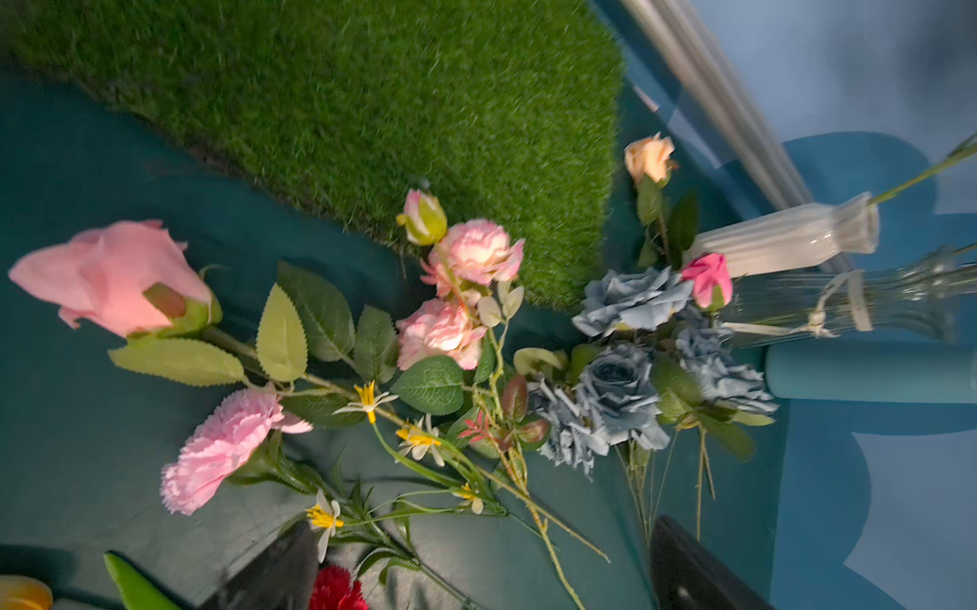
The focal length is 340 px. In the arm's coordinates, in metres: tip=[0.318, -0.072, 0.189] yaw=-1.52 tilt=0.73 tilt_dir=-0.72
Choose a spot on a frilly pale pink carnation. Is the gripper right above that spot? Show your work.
Frilly pale pink carnation: at (225, 439)
Spot straight below the gripper: (362, 419)
Error right in the image ≈ -0.069 m
Error up in the image ≈ 0.003 m
Image right, in the arm's axes = (cos(yaw), sin(yaw)) = (cos(-1.52), sin(-1.52)) = (0.051, -0.999)
Image up, in the arm's axes = (-sin(yaw), cos(yaw)) = (0.999, 0.051)
Move = error right * image right + error up * image up = -0.069 * (0.051, -0.999) + 0.003 * (0.999, 0.051) = (-0.001, 0.069) m
Target = tip + move = (0.318, -0.072) + (-0.001, 0.069) = (0.317, -0.003) m
Length of the move = sqrt((-0.001)^2 + 0.069^2) = 0.069 m
Lined up (within 0.02 m)? 0.069 >= 0.02, so no
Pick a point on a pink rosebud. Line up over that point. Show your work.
Pink rosebud: at (707, 272)
Spot straight below the gripper: (362, 419)
Error right in the image ≈ 0.318 m
Error up in the image ≈ 0.109 m
Image right, in the arm's axes = (cos(yaw), sin(yaw)) = (cos(-1.52), sin(-1.52)) = (0.051, -0.999)
Image up, in the arm's axes = (-sin(yaw), cos(yaw)) = (0.999, 0.051)
Move = error right * image right + error up * image up = 0.318 * (0.051, -0.999) + 0.109 * (0.999, 0.051) = (0.125, -0.312) m
Target = tip + move = (0.318, -0.072) + (0.125, -0.312) = (0.443, -0.384) m
Length of the move = sqrt(0.125^2 + (-0.312)^2) = 0.336 m
Lined up to begin with (within 0.02 m)? 0.336 >= 0.02, so no
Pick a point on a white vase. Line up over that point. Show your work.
White vase: at (792, 238)
Spot straight below the gripper: (362, 419)
Error right in the image ≈ 0.375 m
Error up in the image ≈ 0.138 m
Image right, in the arm's axes = (cos(yaw), sin(yaw)) = (cos(-1.52), sin(-1.52)) = (0.051, -0.999)
Image up, in the arm's axes = (-sin(yaw), cos(yaw)) = (0.999, 0.051)
Move = error right * image right + error up * image up = 0.375 * (0.051, -0.999) + 0.138 * (0.999, 0.051) = (0.157, -0.368) m
Target = tip + move = (0.318, -0.072) + (0.157, -0.368) = (0.475, -0.440) m
Length of the move = sqrt(0.157^2 + (-0.368)^2) = 0.400 m
Lined up to begin with (within 0.02 m)? 0.400 >= 0.02, so no
